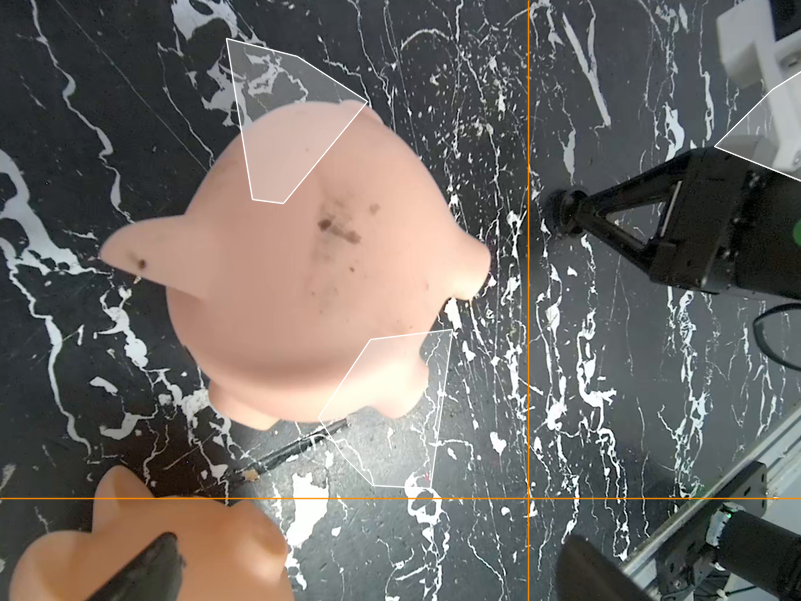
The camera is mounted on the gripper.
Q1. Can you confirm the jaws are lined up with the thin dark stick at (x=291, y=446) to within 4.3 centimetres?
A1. Nope.

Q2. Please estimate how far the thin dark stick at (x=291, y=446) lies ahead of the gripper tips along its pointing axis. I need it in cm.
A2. 11.0

